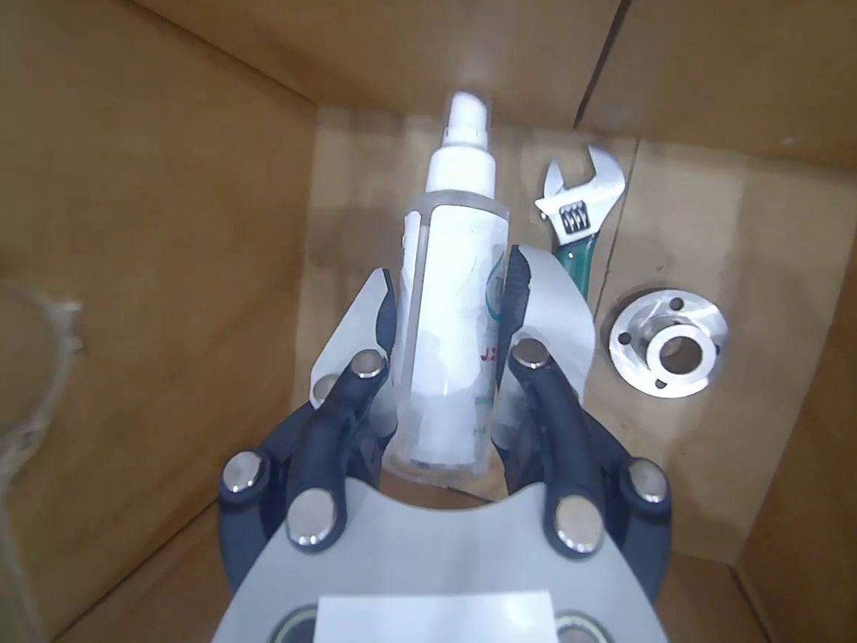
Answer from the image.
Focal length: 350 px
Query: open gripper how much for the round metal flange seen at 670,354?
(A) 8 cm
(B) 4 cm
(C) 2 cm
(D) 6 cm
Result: D
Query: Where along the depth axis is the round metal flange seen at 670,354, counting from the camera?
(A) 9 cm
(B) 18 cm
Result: B
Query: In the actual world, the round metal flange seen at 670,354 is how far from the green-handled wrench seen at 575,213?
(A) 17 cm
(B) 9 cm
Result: B
